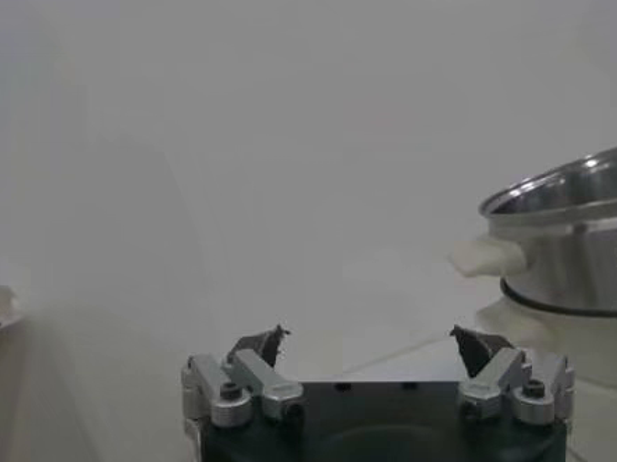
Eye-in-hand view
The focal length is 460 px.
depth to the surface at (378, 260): 0.674 m.
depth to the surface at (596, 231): 0.257 m.
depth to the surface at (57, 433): 0.738 m.
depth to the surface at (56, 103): 0.656 m.
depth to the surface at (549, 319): 0.307 m.
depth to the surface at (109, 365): 0.717 m.
